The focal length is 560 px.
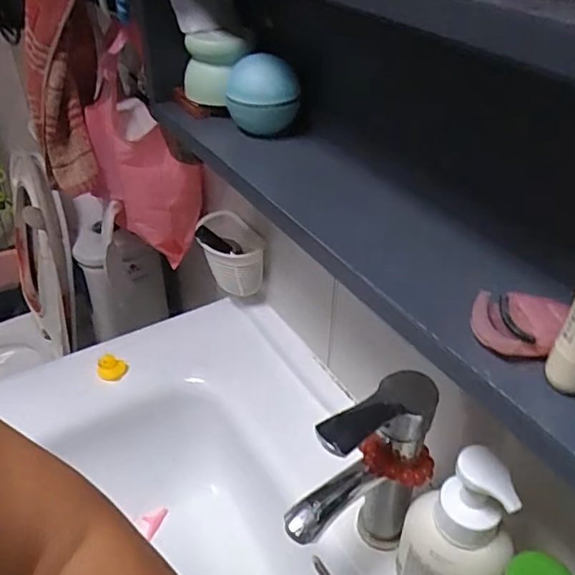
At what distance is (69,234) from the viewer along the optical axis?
3.622 feet

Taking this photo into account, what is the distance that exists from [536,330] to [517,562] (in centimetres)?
19.1

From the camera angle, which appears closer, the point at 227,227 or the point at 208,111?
the point at 208,111

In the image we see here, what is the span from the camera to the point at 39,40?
2.658 ft

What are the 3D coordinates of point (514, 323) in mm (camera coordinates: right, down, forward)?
(121, 19, 298)

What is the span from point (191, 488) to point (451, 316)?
446 mm

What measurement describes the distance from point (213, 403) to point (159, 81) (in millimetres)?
402

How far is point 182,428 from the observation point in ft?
2.477

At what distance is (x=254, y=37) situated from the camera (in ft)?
1.900

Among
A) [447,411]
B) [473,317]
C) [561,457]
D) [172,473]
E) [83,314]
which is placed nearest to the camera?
[561,457]

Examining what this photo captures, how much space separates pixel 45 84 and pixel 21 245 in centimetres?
65.3

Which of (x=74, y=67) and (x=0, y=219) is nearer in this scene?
(x=74, y=67)

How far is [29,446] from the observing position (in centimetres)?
28.1

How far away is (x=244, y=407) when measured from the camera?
2.350ft

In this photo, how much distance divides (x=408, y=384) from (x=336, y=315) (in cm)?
21.1

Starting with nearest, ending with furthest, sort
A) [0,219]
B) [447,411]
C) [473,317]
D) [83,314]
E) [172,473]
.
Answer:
1. [473,317]
2. [447,411]
3. [172,473]
4. [83,314]
5. [0,219]

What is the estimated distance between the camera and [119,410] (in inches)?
31.25

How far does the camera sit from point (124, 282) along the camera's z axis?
3.620 ft

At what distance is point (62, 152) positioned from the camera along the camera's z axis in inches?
35.45

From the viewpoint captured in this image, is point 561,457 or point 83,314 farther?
point 83,314

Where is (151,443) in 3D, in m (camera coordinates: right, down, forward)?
(-0.187, 0.215, 0.768)

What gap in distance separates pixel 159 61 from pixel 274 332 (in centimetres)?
37.5
